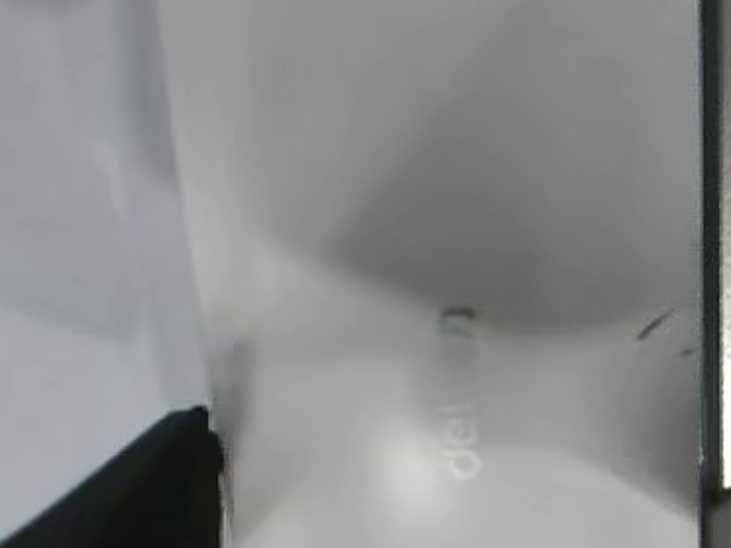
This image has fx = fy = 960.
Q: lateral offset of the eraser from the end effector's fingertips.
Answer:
Left 0.5 cm.
